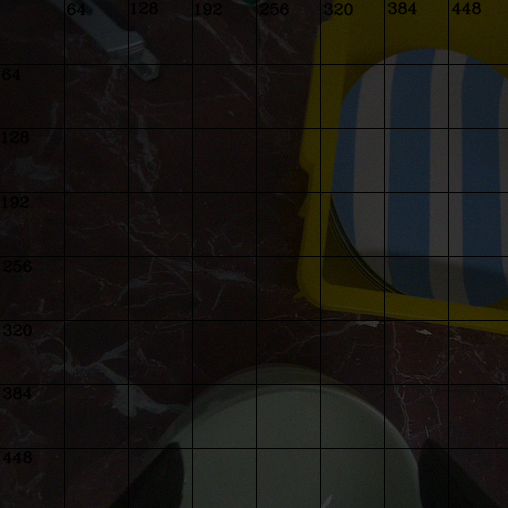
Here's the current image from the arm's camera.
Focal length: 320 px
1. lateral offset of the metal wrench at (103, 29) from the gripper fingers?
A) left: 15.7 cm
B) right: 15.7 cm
A)
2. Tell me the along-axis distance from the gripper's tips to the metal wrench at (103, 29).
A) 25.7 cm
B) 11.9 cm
A)
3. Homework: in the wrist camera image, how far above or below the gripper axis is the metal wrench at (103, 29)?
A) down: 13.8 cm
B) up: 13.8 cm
B)
